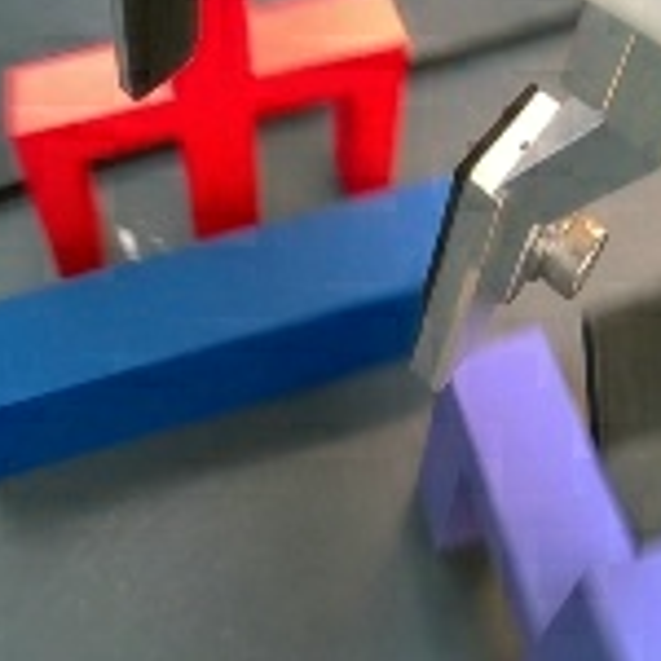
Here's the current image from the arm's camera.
Q: pixel <218, 588> further than 17 centimetres from cam
Return a boolean.
A: True
Q: pixel <592, 359> further than 50 centimetres from cam
Return a boolean.
A: False
Q: pixel <491, 627> further than 60 centimetres from cam
Return a boolean.
A: False
Q: pixel <248, 90> further than 50 centimetres from cam
Return a boolean.
A: False
Q: pixel <508, 636> further than 40 centimetres from cam
Return a boolean.
A: False
Q: pixel <605, 160> further than 7 centimetres from cam
Return a boolean.
A: True
Q: In this image, is pixel <451, 293> over 30 centimetres away from the camera? Return a boolean.
A: False
